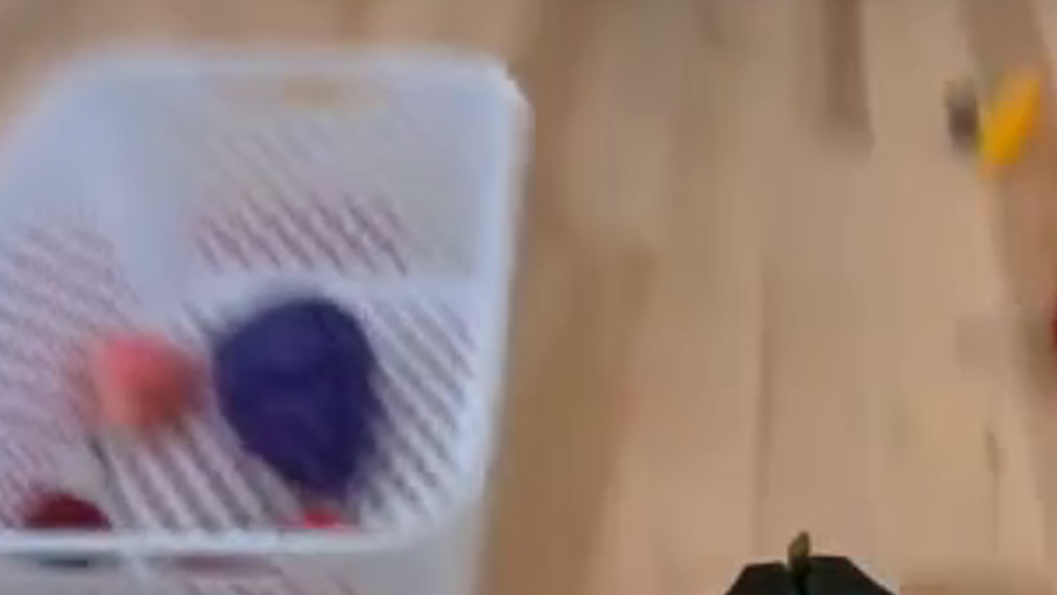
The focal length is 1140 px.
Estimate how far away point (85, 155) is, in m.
0.36
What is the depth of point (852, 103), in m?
0.52
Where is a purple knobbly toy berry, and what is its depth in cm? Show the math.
Position in the image: (299, 372)
Edge pixels: (297, 299), (297, 488)
Size in pixels = 488 - 299 = 189 px
True size ≈ 5.6 cm
Distance = focal length × true size / size in pixels = 1140 × 5.6 / 189 = 33.8 cm
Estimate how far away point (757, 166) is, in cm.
48.5
